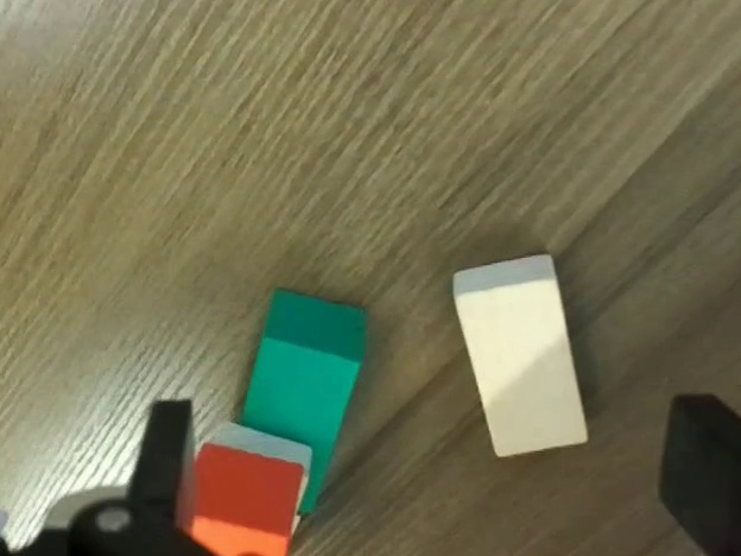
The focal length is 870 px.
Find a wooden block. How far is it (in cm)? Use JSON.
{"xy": [508, 305], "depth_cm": 24.8}
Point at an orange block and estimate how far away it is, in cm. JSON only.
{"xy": [240, 496], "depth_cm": 23.3}
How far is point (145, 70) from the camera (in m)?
0.241
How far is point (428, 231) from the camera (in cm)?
25.6
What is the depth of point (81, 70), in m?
0.243
